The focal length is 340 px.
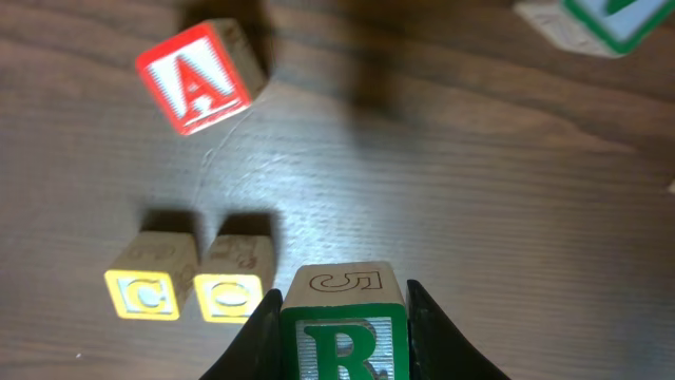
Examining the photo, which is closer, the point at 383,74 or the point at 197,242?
the point at 383,74

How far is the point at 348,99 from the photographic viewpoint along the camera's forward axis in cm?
14.4

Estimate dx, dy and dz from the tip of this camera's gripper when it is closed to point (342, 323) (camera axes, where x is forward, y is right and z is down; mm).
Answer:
(-15, 2, -3)

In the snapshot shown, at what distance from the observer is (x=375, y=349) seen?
0.265 ft

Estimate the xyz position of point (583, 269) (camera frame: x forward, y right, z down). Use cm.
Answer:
(18.4, 13.5, 4.4)

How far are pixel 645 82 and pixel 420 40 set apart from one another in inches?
3.74

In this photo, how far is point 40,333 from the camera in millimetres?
216

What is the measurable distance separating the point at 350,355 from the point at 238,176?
10.4cm

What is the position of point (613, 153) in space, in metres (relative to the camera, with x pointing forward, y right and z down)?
(0.153, 0.126, -0.016)

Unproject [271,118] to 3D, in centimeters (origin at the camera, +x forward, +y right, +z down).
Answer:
(14.8, -2.7, -3.0)

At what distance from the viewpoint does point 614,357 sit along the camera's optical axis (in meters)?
0.216

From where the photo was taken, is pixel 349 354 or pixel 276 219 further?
pixel 276 219

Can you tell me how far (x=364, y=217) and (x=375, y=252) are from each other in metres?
0.023

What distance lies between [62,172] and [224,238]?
0.082 m

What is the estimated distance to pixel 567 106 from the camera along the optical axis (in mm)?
143

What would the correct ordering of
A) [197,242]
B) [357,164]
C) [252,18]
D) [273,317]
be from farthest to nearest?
[197,242] → [357,164] → [252,18] → [273,317]

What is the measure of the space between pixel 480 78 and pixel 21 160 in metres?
0.211

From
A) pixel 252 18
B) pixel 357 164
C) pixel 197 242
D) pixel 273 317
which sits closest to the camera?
pixel 273 317

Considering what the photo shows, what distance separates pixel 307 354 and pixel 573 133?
0.145m

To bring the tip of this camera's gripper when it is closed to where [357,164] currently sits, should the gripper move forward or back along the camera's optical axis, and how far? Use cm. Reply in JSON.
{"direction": "forward", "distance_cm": 6.3}

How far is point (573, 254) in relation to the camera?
17.9cm

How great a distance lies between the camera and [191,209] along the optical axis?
6.72 inches

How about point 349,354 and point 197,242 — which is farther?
point 197,242

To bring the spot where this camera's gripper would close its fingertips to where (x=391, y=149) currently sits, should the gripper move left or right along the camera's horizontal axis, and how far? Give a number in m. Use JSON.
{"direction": "right", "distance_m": 0.026}

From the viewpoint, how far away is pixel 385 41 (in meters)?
0.133

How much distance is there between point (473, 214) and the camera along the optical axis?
0.169 meters

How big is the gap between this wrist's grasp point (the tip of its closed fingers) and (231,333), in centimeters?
14.5
